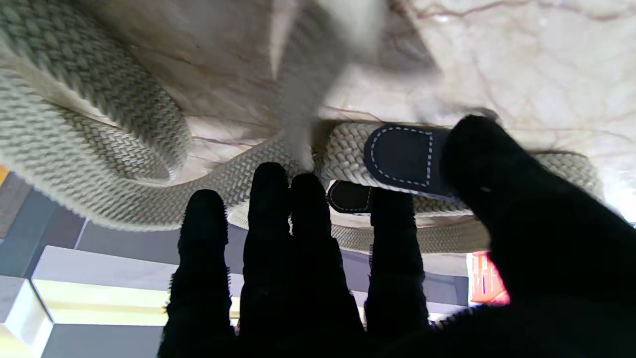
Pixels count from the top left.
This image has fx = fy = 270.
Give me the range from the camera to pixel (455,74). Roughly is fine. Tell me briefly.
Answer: Pixel (455,74) has a depth from the camera of 10 cm.
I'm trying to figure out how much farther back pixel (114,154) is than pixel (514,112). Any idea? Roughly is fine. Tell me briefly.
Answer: Behind pixel (514,112), at a greater camera distance, sits pixel (114,154), by 3 cm.
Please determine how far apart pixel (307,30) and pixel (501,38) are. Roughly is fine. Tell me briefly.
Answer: The vector from pixel (307,30) to pixel (501,38) has a length of 6 cm.
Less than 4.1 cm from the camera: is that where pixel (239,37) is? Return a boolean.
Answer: false
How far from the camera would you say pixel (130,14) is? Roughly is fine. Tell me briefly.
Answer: Relative to the camera, pixel (130,14) sits at a depth of 10 cm.
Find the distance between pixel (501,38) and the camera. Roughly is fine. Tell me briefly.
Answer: Pixel (501,38) is at a depth of 9 cm.
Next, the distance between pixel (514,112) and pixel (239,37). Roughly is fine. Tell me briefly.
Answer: The direct distance between pixel (514,112) and pixel (239,37) works out to 12 cm.
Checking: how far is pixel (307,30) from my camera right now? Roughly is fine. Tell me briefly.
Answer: Pixel (307,30) appears at a camera distance of 9 cm.
